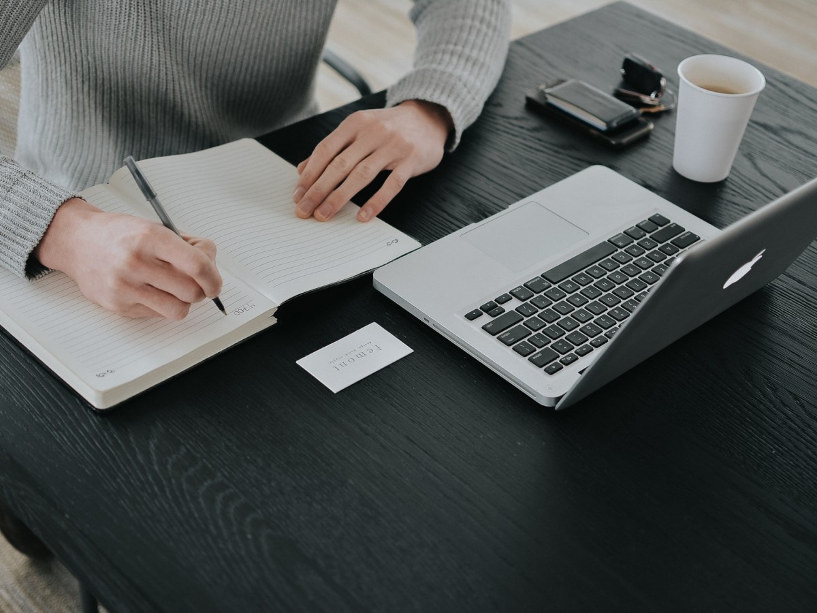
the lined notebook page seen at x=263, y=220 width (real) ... 0.12 m
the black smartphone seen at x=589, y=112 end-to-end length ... 0.14 m
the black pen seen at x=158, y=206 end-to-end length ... 0.17 m
